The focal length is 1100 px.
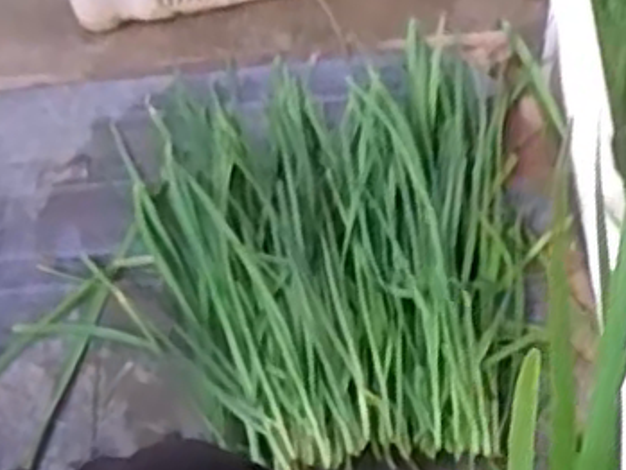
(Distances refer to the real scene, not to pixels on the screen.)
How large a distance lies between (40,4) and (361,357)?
94.7 cm

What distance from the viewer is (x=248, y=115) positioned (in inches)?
34.40

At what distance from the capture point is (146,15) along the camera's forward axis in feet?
4.533

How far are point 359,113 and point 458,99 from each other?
0.076 metres

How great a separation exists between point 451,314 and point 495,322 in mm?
29

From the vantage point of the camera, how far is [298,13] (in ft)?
4.516

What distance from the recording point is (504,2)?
52.11 inches

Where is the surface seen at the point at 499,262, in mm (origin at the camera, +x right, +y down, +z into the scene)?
(126, 19, 744)

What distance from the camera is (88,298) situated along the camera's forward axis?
30.70 inches

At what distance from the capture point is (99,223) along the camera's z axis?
0.836 metres

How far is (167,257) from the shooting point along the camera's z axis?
0.796m

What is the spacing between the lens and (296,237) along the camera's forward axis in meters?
0.769

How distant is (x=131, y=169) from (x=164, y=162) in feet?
0.091

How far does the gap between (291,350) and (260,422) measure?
0.054 metres

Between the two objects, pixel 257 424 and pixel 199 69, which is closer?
pixel 257 424

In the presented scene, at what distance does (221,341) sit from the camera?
28.79 inches

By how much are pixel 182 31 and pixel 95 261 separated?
2.077ft

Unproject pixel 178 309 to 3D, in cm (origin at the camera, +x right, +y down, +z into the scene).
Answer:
(-9.4, 5.2, 75.9)

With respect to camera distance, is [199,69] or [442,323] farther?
[199,69]

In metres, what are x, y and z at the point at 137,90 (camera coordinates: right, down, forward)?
(-0.146, -0.118, 0.915)
